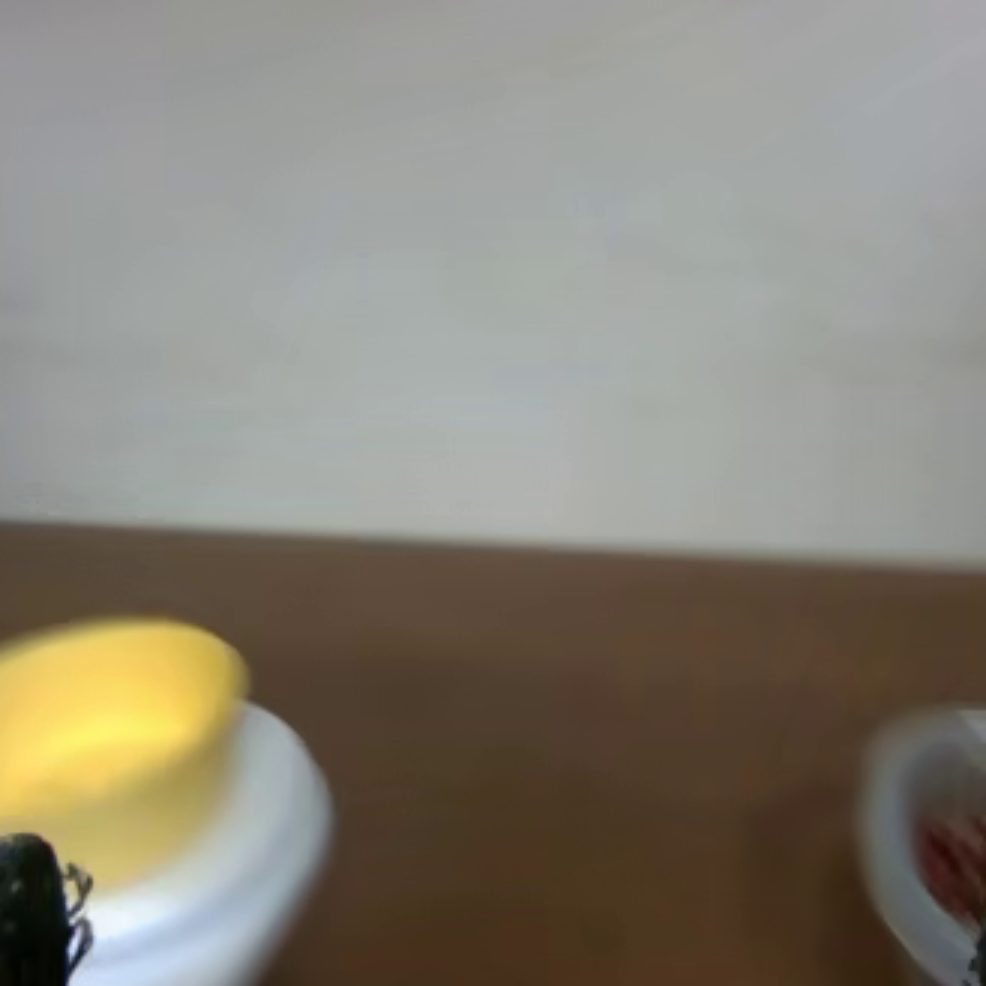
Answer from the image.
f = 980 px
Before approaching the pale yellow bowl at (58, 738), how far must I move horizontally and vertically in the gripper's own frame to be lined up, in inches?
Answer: Aligning the claw with the pale yellow bowl at (58, 738) in the gripper's frame takes 7.6 inches left and 6.4 inches down.
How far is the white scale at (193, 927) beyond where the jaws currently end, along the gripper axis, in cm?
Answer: Ignoring sideways offset, the white scale at (193, 927) is ahead of the fingertips along the approach axis by 16.7 centimeters.
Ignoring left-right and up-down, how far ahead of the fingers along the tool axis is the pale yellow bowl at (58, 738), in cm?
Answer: The fingertips would come level with the pale yellow bowl at (58, 738) after a forward move of 24.5 centimeters.
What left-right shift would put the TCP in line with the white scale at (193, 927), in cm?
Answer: The left/right gap between the gripper fingers and the white scale at (193, 927) measures 11.7 centimeters left.
